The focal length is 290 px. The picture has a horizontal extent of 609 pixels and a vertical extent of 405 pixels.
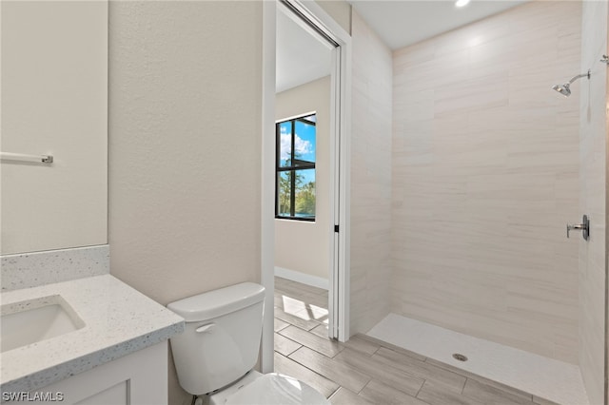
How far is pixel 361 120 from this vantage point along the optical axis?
2.36 m

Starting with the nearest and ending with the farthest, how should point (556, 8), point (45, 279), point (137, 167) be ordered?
1. point (45, 279)
2. point (137, 167)
3. point (556, 8)

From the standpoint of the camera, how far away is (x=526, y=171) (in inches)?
84.4

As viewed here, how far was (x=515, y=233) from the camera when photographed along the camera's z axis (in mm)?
2197

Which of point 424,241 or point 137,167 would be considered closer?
point 137,167

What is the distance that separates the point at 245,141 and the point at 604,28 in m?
1.73

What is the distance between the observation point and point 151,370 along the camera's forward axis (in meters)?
0.61

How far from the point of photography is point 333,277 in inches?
88.6

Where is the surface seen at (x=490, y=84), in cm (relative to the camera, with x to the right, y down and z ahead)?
(149, -95, 229)

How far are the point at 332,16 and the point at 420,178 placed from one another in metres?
1.53

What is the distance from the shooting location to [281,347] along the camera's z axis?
2127 millimetres

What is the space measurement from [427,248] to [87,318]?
2.55 m

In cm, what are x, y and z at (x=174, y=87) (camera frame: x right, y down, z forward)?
(-52, -46, 114)

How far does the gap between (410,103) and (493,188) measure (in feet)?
3.46

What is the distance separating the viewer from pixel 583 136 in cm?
181

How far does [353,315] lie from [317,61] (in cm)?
252

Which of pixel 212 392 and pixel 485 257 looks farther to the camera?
pixel 485 257

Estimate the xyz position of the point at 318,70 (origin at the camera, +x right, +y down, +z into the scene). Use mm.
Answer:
(157, -1500, 3256)

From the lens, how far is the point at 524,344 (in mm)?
2148

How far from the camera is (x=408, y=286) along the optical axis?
8.90 feet

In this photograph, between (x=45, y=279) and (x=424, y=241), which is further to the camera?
(x=424, y=241)

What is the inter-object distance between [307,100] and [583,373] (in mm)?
3455

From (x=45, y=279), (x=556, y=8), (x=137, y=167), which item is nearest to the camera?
(x=45, y=279)
